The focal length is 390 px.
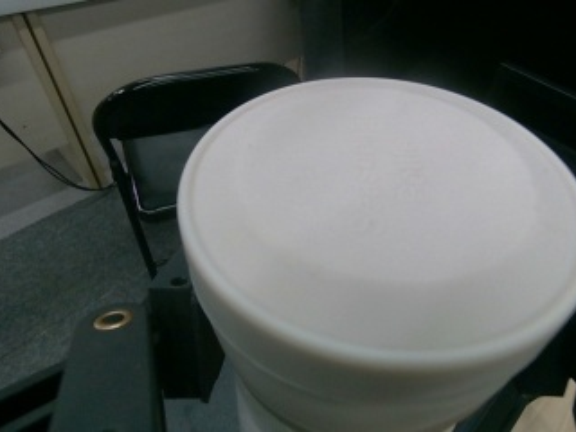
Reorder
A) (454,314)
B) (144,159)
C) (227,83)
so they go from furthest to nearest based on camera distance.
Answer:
1. (144,159)
2. (227,83)
3. (454,314)

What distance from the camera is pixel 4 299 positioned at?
4.060ft

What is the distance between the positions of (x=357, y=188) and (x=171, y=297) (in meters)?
0.047

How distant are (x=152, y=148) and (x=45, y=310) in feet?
1.984

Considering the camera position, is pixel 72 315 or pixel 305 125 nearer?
pixel 305 125

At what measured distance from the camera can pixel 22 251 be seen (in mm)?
1363

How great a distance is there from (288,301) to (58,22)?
142.6 centimetres

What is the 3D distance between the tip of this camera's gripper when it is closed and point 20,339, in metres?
1.341

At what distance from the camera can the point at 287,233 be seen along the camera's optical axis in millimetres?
70

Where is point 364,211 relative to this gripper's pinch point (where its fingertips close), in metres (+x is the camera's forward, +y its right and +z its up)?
(-0.040, -0.003, 0.008)

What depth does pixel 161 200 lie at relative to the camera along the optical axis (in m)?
0.954

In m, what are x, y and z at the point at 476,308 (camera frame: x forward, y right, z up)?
(0.060, 0.030, -0.015)

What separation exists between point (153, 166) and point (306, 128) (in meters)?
1.014

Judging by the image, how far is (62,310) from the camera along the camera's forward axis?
1.215 meters

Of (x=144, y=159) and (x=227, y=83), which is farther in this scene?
(x=144, y=159)

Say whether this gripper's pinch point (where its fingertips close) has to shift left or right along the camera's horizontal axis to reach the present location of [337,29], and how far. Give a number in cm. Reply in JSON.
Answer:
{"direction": "right", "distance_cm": 15.3}

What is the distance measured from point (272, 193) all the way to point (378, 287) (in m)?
0.027

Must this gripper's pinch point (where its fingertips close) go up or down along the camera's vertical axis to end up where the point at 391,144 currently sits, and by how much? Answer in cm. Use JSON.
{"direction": "up", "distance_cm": 2.3}

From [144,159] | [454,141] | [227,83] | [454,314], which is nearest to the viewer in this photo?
[454,314]

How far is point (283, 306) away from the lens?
0.061 metres

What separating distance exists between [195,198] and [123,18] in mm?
1454

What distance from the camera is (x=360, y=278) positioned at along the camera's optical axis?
6.4 cm

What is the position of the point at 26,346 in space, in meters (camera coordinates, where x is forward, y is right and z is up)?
(1.139, -0.734, -0.367)

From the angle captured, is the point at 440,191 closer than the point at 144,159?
Yes

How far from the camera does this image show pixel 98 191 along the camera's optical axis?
155.3cm

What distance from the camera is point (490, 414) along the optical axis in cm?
42.6

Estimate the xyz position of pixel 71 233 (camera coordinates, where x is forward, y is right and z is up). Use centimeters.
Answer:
(142.0, -76.0, -6.0)
